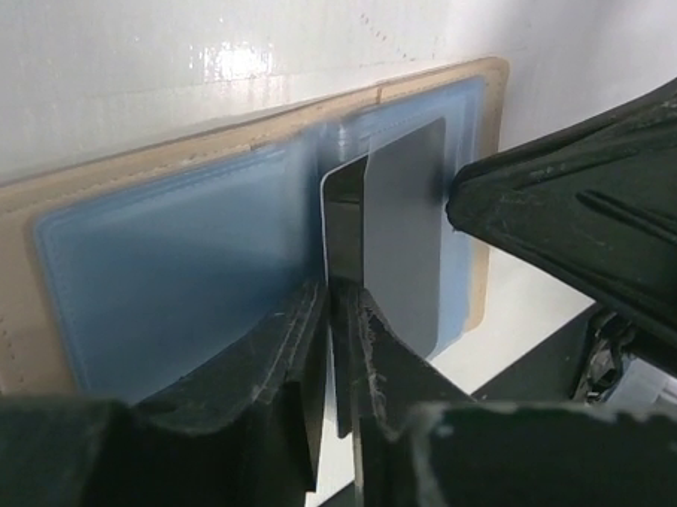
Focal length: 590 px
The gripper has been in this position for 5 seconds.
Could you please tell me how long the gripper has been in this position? The gripper has been in this position for 5 seconds.
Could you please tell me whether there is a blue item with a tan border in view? Yes, there is a blue item with a tan border in view.
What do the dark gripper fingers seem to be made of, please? Black rubber or plastic
what sideways move puts the gripper in line with the card holder at [167, 254]? (in cm) Answer in JSON. Use signs: + is right. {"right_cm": -3.5}
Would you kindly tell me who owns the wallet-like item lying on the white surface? Can't tell from the photo
How far sideways must you move the gripper to be aligned with the grey card at [398, 224]? (in cm) Answer in JSON. Count right as positive. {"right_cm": 1.8}
